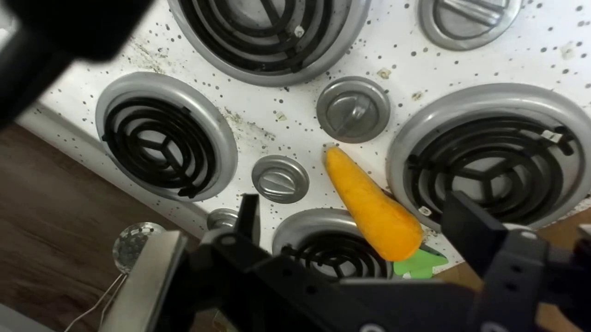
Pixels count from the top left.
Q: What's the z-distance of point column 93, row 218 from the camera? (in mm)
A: Estimated at 341 millimeters.
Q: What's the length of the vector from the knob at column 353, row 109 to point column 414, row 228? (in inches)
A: Approximately 4.3 inches.
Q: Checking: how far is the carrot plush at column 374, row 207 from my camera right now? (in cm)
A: Roughly 27.0 centimeters.
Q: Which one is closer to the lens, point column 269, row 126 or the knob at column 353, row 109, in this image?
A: The knob at column 353, row 109.
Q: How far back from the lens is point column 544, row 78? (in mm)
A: Looks like 213 millimeters.
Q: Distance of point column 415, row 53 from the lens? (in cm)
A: 22.2 centimeters.
